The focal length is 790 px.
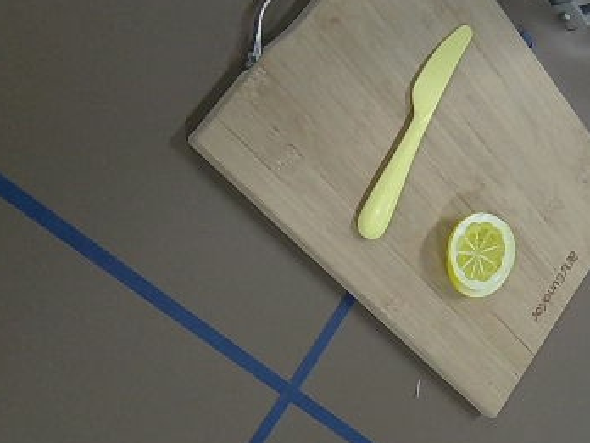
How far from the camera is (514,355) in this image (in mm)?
623

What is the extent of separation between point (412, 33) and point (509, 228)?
15.9 cm

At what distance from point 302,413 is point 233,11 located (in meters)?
0.27

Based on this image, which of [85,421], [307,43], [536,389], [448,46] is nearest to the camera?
[85,421]

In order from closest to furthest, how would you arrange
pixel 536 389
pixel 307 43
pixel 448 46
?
pixel 307 43
pixel 448 46
pixel 536 389

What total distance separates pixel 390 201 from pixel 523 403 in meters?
0.23

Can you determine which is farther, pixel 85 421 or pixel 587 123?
pixel 587 123

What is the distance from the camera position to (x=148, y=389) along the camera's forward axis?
1.647 feet

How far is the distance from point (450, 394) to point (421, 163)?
7.35 inches

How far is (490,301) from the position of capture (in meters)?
0.61

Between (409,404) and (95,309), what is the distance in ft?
0.81

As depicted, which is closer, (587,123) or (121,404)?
(121,404)

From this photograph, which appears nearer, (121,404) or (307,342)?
(121,404)

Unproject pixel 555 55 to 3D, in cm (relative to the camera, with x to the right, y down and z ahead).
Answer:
(21.2, -13.6, 64.0)

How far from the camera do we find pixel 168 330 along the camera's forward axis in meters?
0.51

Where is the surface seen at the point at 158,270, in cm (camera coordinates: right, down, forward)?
(-8.4, 3.1, 50.2)

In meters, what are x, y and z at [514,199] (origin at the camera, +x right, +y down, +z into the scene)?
(0.173, -0.018, 0.613)

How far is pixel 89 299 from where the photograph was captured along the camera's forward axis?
0.48m

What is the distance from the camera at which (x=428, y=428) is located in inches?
23.75

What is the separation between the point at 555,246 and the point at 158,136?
0.34 meters

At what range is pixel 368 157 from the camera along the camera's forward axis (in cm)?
55.1

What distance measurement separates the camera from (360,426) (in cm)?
57.5

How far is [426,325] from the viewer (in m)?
0.58
